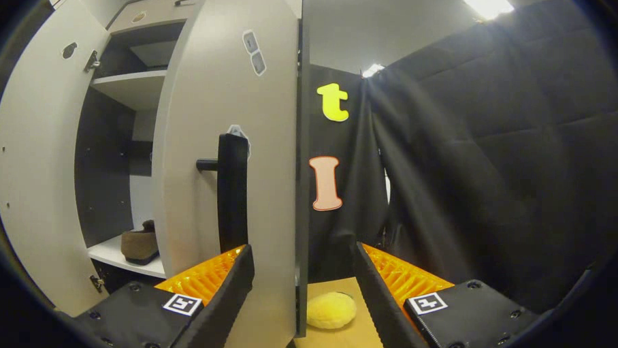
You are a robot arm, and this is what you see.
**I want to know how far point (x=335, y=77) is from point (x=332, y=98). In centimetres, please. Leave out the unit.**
19.5

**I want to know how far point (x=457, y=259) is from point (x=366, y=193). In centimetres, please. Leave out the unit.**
67.6

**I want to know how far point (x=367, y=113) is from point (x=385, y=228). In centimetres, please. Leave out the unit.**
81.7

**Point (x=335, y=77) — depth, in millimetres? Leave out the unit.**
1302

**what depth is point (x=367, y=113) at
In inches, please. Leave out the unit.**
51.9

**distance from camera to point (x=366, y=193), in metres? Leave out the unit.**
1.229

